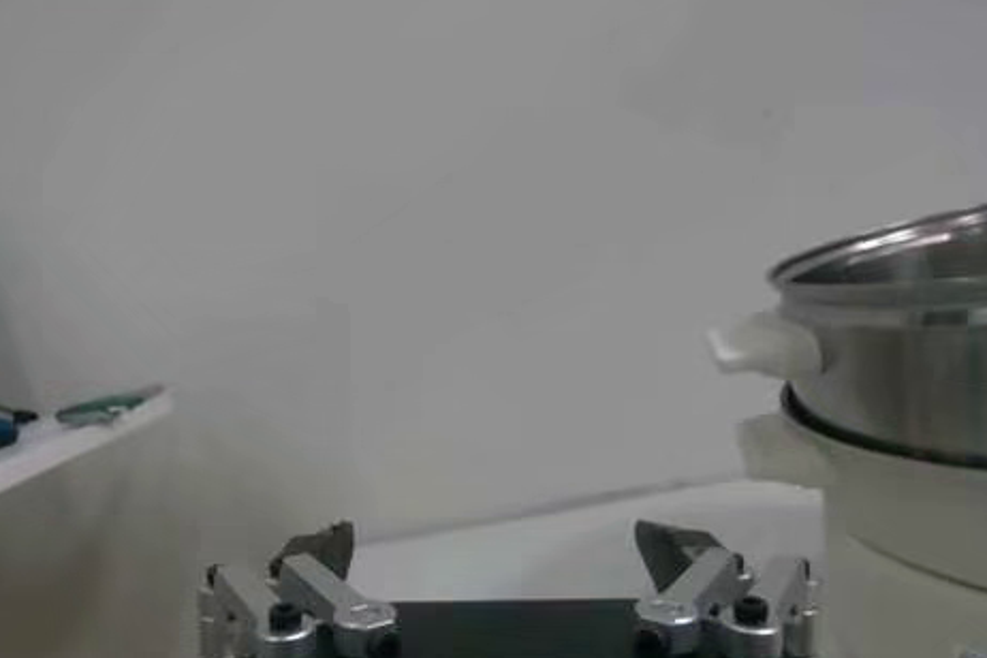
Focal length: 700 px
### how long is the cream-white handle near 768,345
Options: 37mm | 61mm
61mm

